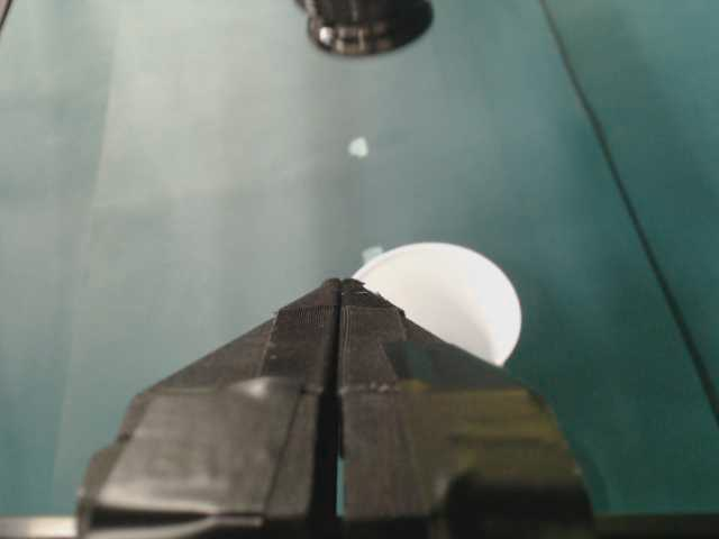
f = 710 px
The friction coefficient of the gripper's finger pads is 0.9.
How far from the cup at (455, 294) is the spot at pixel (582, 188)? Reply in plain English.
Between the spot at pixel (582, 188) and the cup at (455, 294), the distance is 141 mm.
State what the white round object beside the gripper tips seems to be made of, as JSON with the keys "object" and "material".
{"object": "white round object", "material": "paper or plastic"}
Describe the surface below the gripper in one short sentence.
It is a flat, blue-green surface with a dark line running along its right side.
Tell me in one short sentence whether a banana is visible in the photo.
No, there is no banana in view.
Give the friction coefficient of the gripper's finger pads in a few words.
0.9
What's the camera depth reading for the cup at (455, 294)? Reply in plain English.
From where the picture was taken, the cup at (455, 294) is about 337 mm away.
